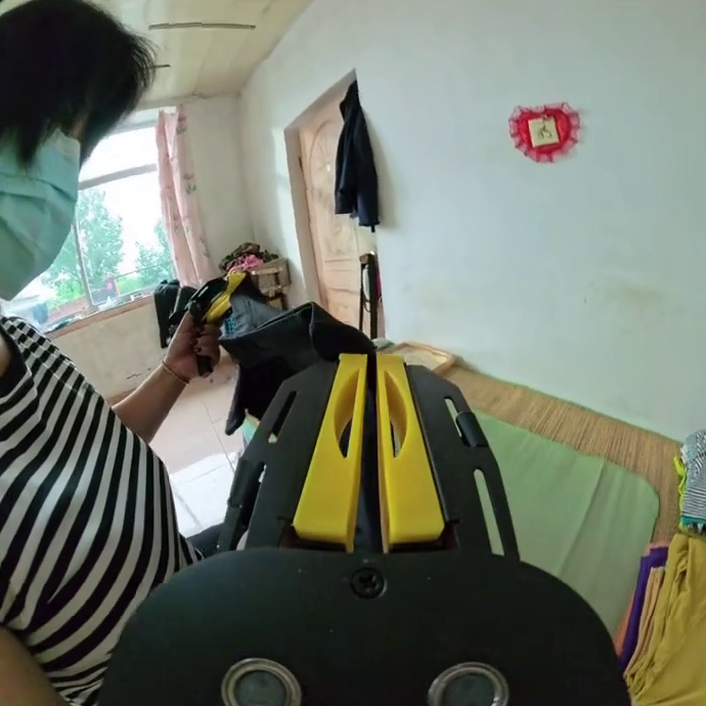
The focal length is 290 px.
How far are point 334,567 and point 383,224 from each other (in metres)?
1.76

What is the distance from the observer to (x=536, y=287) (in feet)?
3.27

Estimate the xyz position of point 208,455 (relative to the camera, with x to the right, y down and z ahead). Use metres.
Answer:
(-1.204, 0.831, 2.124)

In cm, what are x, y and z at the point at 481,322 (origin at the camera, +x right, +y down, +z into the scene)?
(61.1, -14.8, 128.5)

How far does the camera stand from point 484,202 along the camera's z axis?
1050 mm

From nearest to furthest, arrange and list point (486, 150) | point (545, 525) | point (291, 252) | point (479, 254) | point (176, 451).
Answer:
point (545, 525) → point (486, 150) → point (479, 254) → point (176, 451) → point (291, 252)

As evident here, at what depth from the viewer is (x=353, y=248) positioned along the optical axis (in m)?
2.03

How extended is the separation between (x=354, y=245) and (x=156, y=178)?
2.87 m

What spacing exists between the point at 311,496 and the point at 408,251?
5.257ft

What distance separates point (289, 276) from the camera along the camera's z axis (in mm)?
2883

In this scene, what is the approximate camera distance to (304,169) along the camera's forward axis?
7.488 ft

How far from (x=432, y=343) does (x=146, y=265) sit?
3.40 metres

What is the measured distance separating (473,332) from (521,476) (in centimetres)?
77.2

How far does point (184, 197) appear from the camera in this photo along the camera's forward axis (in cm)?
282.5

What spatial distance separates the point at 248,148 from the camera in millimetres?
2892

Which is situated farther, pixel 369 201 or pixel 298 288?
pixel 298 288

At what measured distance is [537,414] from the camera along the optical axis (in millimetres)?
991

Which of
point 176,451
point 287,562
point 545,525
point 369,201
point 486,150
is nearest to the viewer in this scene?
point 287,562

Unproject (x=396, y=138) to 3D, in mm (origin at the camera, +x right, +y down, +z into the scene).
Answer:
(212, -1135, 1275)

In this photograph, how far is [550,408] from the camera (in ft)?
3.29

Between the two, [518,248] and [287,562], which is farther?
[518,248]

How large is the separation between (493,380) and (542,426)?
0.40m

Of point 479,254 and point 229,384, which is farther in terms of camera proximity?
point 229,384
